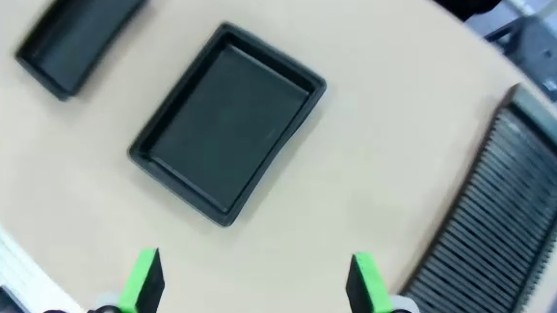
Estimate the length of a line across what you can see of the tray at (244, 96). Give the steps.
True span ≈ 18.8 cm
Opposite edges: (175, 193), (276, 50)
Span in pixels = √((276 - 175)² + (193 - 50)²) = 175 px
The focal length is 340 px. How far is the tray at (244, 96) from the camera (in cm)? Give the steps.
Distance from the camera = focal length · true span / span in pixels = 340 · 18.8 / 175 = 36.5 cm
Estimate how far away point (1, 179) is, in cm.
40.2
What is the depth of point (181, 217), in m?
0.381
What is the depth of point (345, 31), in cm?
39.1
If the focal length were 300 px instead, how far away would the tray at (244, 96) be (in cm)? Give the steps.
Distance from the camera = focal length · true span / span in pixels = 300 · 18.8 / 175 = 32.2 cm
